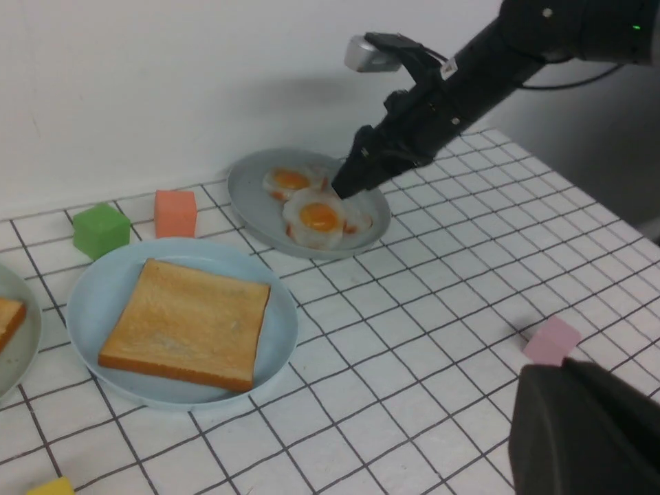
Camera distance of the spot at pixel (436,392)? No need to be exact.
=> Its depth is about 22 in.
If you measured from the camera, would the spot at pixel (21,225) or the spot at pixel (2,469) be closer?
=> That would be the spot at pixel (2,469).
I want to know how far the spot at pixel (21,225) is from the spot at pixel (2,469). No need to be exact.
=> About 10 in, straight-line.
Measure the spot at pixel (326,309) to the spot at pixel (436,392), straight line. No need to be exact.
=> It's about 5 in.
